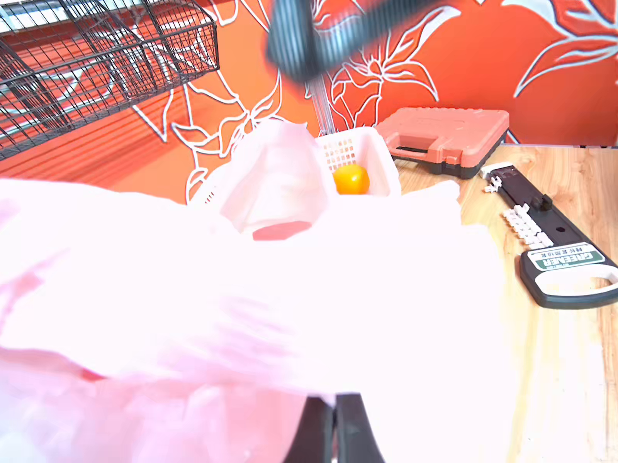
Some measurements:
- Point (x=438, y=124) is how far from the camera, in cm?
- Estimated at 53.8 centimetres.
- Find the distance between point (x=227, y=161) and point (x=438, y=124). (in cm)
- Roughly 49.2 centimetres in a straight line.
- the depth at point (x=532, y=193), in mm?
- Maybe 366 millimetres.
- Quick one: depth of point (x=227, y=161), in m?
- Approximately 0.645 metres.
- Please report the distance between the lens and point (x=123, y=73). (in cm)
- Maybe 44.5 centimetres.
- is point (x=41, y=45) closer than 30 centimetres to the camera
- No.
